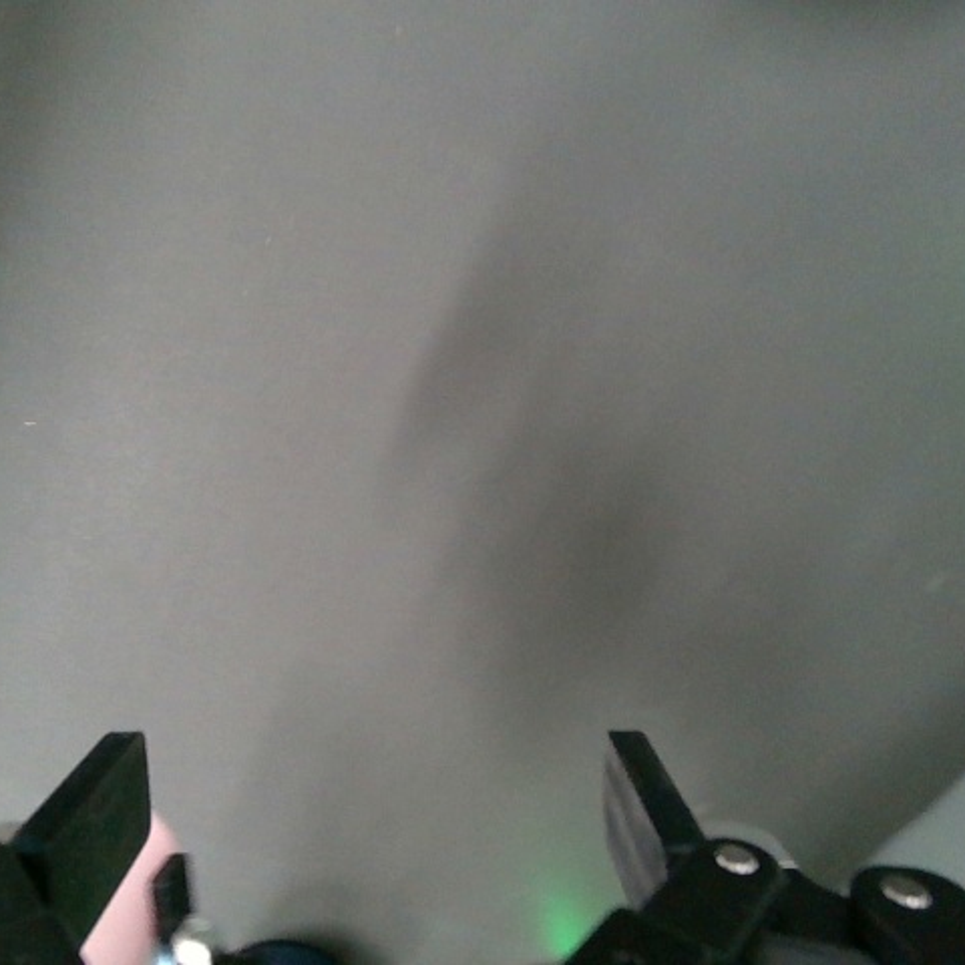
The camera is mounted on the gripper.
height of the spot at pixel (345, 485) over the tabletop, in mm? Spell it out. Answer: zero millimetres
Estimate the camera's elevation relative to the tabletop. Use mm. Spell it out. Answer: five hundred eighty-eight millimetres
